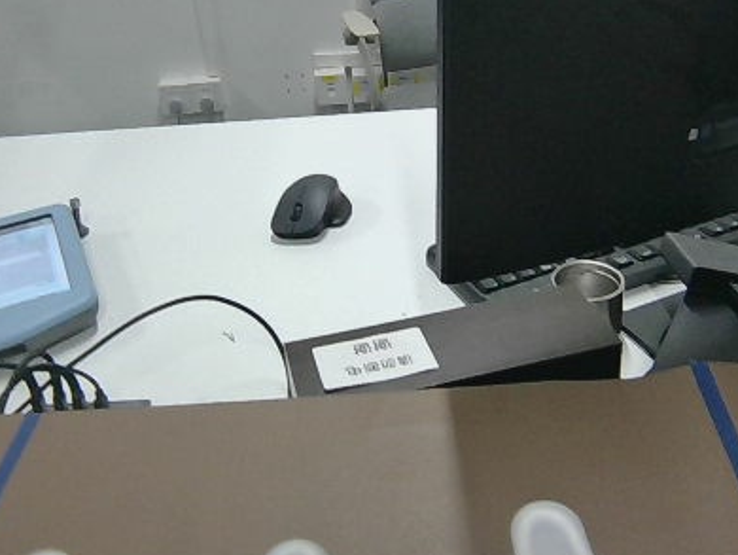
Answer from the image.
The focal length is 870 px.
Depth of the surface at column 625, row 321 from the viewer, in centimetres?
Roughly 72.6 cm.
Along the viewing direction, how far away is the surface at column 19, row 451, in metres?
Roughly 0.510 m.
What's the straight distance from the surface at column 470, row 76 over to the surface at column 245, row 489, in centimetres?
Roughly 25.5 cm.
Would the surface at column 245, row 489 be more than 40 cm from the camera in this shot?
Yes.
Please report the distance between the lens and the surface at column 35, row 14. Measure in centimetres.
Roughly 231.2 cm.
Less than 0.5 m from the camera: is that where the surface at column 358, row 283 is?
No.
